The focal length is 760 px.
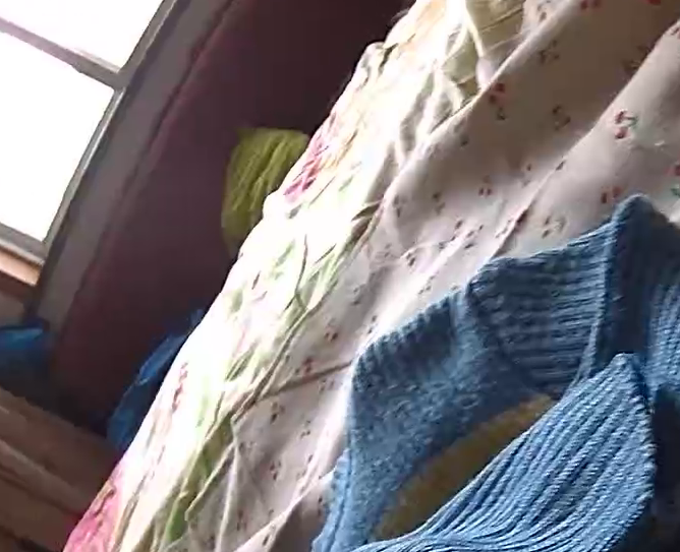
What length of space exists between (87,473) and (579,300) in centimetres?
231.9

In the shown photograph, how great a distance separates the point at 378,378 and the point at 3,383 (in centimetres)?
234.9

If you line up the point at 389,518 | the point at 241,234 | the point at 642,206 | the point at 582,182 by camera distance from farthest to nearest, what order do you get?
the point at 241,234, the point at 582,182, the point at 389,518, the point at 642,206

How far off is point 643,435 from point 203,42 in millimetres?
2143

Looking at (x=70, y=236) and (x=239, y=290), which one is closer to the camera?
(x=239, y=290)

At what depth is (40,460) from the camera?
7.360 ft

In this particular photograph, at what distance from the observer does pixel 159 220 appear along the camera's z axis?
2142 millimetres

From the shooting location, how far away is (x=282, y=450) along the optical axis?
467 mm

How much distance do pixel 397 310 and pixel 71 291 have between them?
213.2 centimetres

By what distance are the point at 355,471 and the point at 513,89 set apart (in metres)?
0.201

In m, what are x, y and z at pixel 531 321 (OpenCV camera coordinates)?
(0.058, 0.013, 0.227)

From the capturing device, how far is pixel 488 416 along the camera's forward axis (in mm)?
218

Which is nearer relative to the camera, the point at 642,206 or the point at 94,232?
the point at 642,206

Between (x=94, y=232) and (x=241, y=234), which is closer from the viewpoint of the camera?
(x=241, y=234)

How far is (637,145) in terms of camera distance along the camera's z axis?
254mm

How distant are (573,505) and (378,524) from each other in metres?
0.114

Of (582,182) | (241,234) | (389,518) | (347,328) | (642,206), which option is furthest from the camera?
(241,234)

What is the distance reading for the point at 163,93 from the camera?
2.160 metres

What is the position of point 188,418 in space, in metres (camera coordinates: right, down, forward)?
(-0.187, 0.167, 0.907)

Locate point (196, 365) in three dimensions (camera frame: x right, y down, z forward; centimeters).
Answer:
(-19.5, 11.6, 101.8)

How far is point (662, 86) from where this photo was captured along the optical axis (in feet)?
0.830

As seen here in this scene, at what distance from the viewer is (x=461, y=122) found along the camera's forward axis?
388mm

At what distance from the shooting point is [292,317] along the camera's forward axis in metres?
0.564
